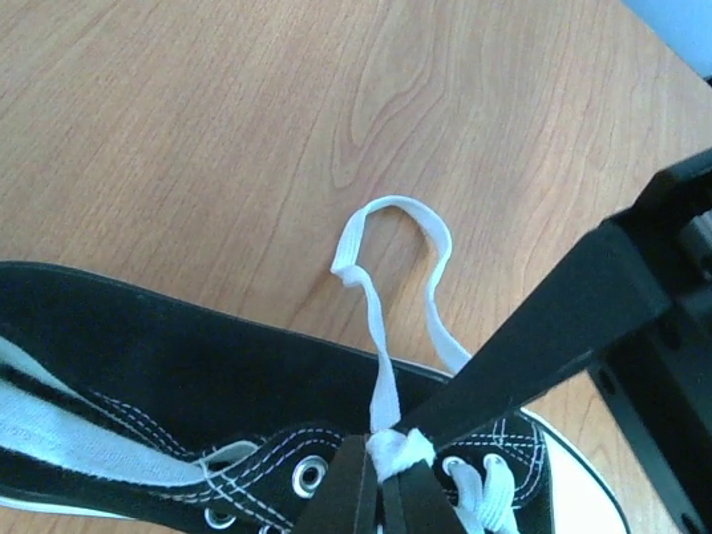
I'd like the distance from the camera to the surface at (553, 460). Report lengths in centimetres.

It's 19.0 cm away.

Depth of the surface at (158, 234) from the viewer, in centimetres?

It's 19.1 cm away.

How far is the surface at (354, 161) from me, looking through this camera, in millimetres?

The surface at (354, 161) sits about 243 mm away.

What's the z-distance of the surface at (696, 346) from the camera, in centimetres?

The depth is 9.1 cm.

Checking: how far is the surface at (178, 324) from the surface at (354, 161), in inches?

Straight line: 4.8 in.

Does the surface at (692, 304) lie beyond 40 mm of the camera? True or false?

True

